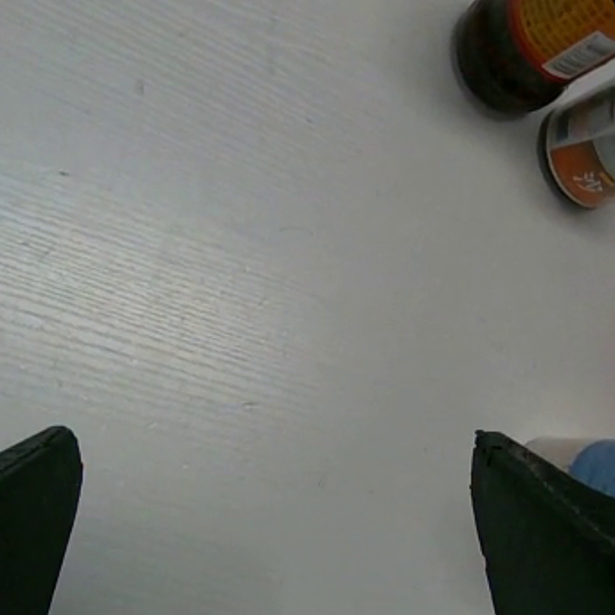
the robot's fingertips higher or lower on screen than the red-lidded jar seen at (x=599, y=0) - Lower
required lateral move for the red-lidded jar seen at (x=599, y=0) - Right
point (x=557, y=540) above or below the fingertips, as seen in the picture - Below
